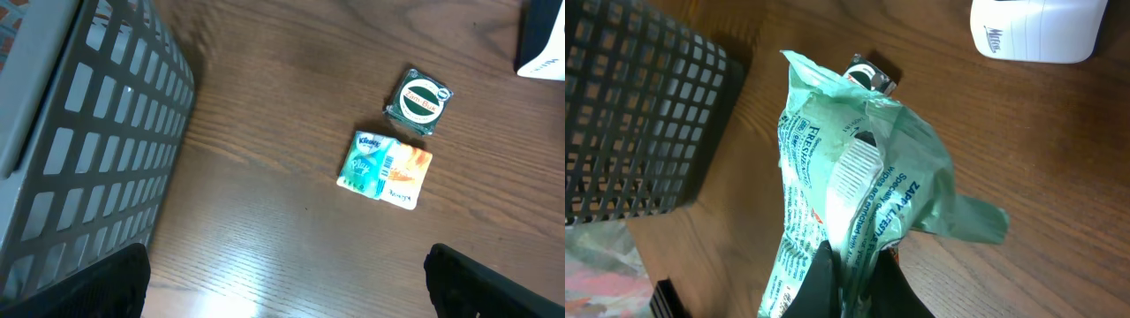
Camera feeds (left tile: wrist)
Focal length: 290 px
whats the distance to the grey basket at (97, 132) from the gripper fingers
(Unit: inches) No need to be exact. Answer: The distance from the fingertips to the grey basket at (97, 132) is 6 inches.
